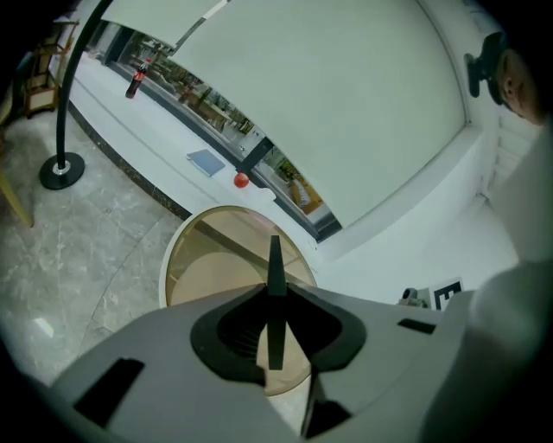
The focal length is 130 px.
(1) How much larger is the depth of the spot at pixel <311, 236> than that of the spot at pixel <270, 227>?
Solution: 59.7 cm.
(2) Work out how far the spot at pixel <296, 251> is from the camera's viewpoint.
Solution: 64.7 cm.
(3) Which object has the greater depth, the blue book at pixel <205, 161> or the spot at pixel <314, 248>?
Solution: The spot at pixel <314, 248>.
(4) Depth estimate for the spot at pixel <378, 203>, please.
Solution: 90.5 cm.
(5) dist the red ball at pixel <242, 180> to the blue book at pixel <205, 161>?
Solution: 21.1 cm.
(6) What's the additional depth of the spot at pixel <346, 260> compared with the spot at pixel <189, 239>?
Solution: 74.3 cm.
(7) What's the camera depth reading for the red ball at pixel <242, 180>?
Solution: 65.7 cm.
